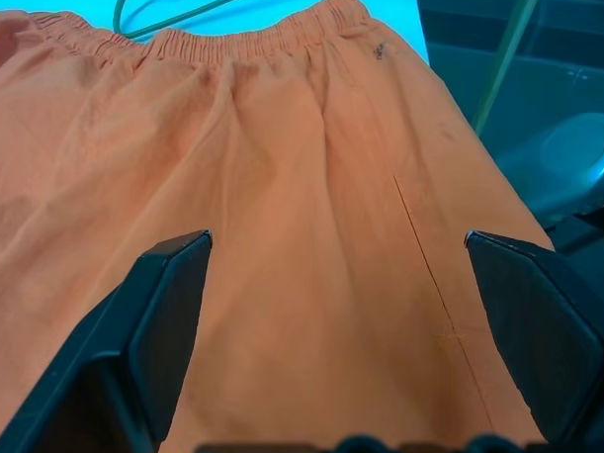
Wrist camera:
> Compute the depth of the point at (545, 280) in camera coordinates. Use inches.
2.9
> Can you tell how far the point at (249, 289) is from the camera? Use inches.
6.6
> Compute the depth of the point at (212, 37) in camera coordinates. Use inches.
9.9
> Can you measure the point at (545, 280) to the point at (212, 37)? Use inches.
9.6
> Is the point at (15, 24) in excess of 5 in from the lens? Reply YES or NO.
YES
> What's the z-distance of the point at (361, 247) from the camera? Use inches.
6.9
> Compare the depth of the point at (552, 412) and the point at (287, 347). Which is farther?
point at (287, 347)
